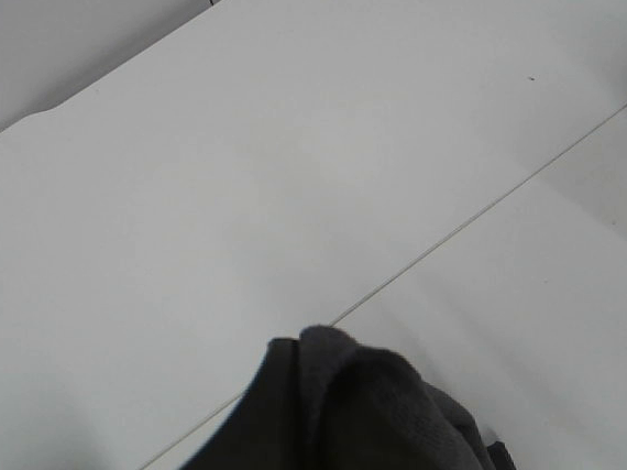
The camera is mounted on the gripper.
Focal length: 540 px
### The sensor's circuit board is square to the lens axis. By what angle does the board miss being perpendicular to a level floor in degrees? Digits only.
55

